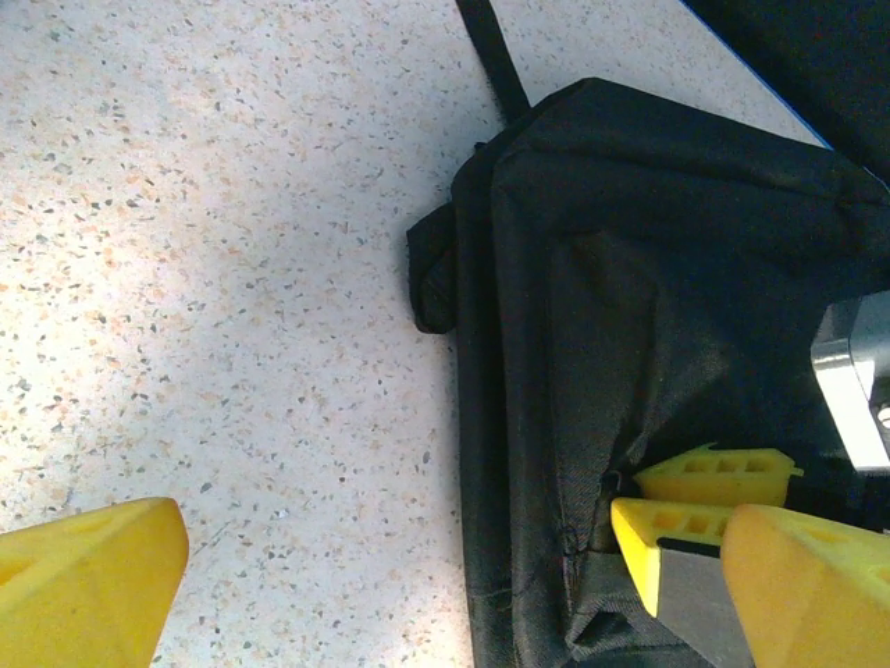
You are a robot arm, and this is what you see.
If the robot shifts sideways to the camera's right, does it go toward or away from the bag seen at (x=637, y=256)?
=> toward
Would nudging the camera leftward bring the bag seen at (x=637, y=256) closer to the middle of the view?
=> no
